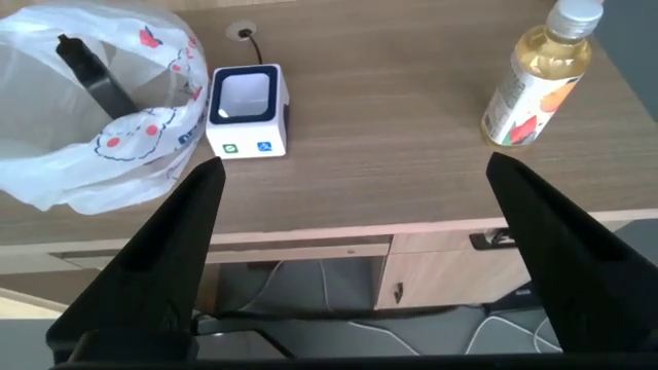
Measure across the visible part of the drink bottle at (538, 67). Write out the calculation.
Real size ≈ 7.5 cm
Edge pixels: (512, 54), (575, 85)
Size in pixels = √((575 − 512)² + (85 − 54)²) = 70 px
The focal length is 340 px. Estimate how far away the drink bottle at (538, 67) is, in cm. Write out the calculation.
Depth = focal length × real size / size in pixels = 340 × 7.5 / 70 = 36.4 cm
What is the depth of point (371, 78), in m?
0.516
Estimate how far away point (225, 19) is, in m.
0.627
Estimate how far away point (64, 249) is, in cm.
40.4
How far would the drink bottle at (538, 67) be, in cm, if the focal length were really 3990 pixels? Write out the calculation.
Depth = focal length × real size / size in pixels = 3990 × 7.5 / 70 = 427.5 cm
